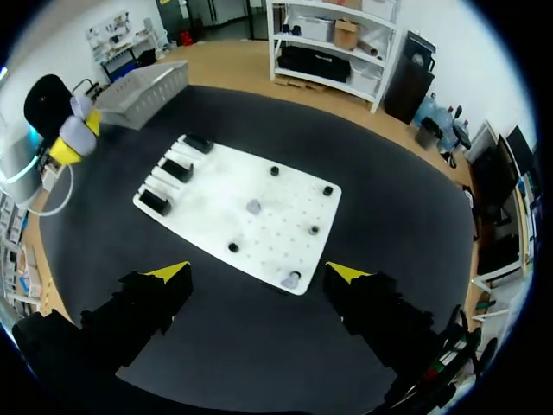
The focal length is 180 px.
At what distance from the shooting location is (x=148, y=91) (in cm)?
31.0

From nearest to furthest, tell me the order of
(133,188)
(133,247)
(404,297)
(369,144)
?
(404,297), (133,247), (133,188), (369,144)

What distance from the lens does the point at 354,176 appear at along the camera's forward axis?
26.5cm

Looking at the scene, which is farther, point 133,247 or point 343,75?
point 343,75

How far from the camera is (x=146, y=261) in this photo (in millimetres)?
217

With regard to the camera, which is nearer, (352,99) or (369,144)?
(369,144)

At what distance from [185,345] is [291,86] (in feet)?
6.852

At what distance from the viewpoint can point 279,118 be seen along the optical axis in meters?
0.329

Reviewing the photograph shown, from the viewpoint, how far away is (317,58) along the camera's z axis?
1.361 m

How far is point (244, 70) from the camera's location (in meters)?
1.881

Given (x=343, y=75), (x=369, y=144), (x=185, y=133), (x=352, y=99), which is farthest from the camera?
(x=352, y=99)

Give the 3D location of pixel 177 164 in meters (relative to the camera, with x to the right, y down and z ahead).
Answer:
(-0.133, -0.057, 0.254)

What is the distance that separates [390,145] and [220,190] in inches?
13.26

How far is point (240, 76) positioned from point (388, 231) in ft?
7.425

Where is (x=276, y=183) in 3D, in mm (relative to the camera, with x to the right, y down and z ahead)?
(16, -26, 257)

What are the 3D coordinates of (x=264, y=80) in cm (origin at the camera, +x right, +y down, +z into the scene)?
(0.2, -135.8, 173.1)

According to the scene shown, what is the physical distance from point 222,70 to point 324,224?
2.538 meters

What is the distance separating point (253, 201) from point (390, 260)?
0.683ft

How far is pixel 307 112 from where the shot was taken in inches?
13.21

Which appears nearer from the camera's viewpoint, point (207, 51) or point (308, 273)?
point (308, 273)

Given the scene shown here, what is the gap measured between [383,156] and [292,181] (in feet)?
0.627

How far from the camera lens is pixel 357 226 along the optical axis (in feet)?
0.755

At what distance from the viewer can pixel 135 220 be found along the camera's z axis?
24.6 centimetres
